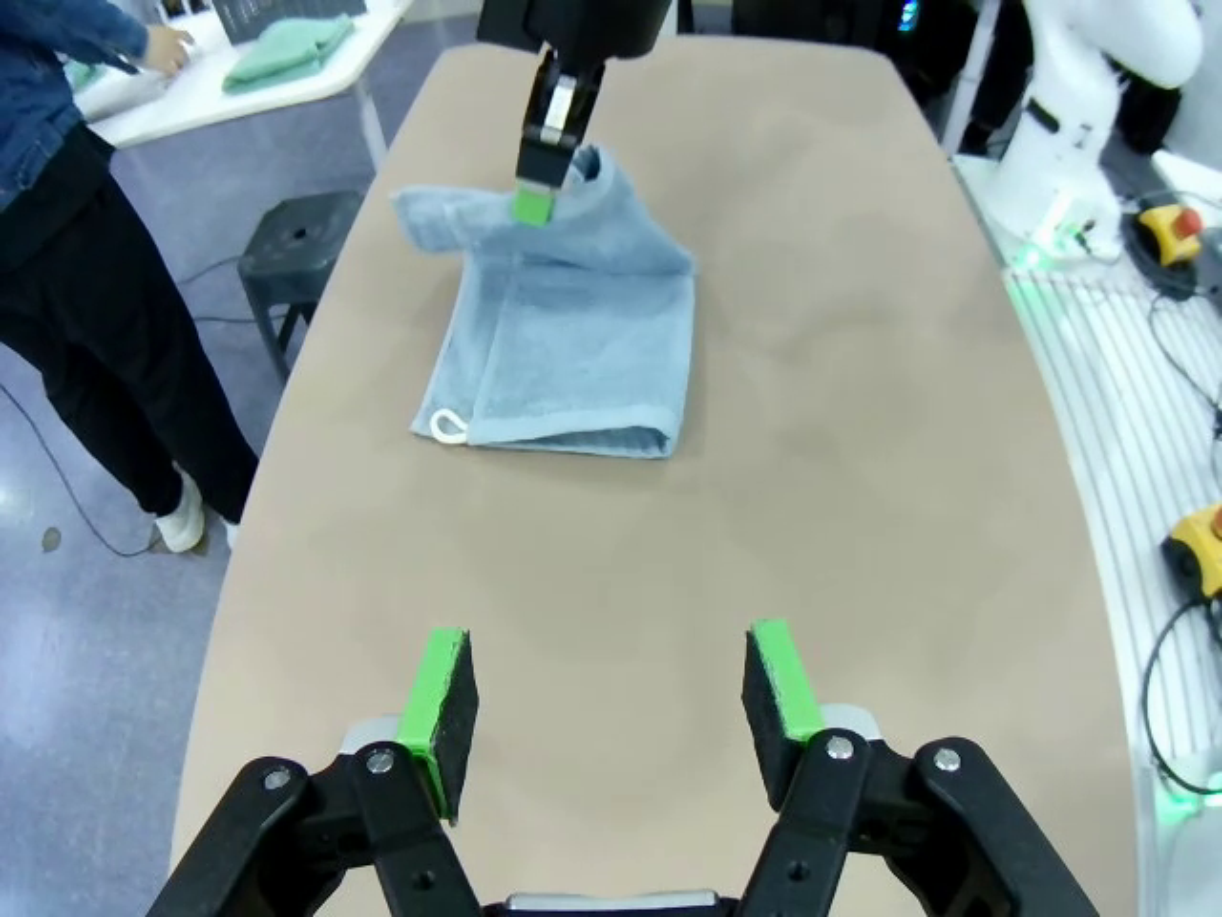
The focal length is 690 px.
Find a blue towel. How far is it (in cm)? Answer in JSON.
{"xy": [566, 352], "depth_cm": 50.0}
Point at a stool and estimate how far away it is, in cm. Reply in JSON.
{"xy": [291, 256], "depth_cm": 128.8}
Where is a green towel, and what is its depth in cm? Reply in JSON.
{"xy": [294, 48], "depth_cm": 79.2}
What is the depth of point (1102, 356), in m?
0.666
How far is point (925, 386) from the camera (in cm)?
47.6
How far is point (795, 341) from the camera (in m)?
0.501
